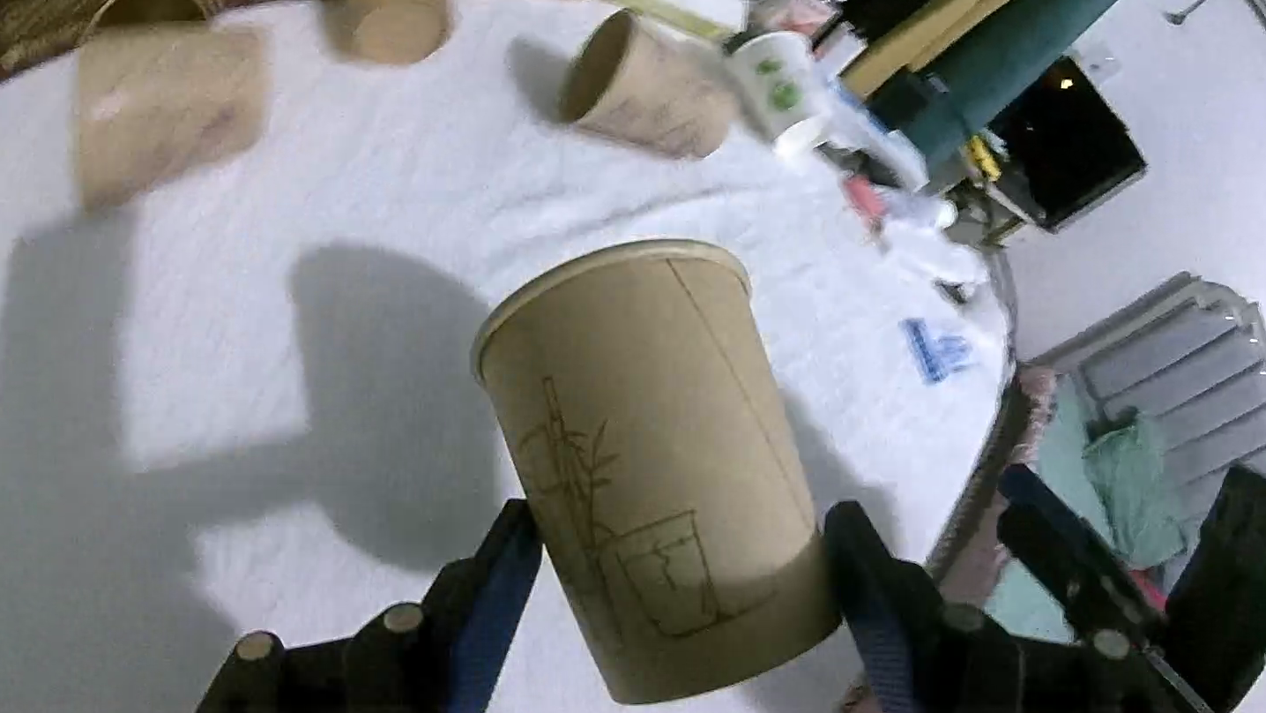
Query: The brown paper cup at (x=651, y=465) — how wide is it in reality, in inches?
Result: 2
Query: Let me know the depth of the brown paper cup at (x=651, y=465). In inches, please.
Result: 4
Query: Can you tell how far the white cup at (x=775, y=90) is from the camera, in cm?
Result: 37
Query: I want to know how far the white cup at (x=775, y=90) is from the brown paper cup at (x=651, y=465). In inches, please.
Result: 14
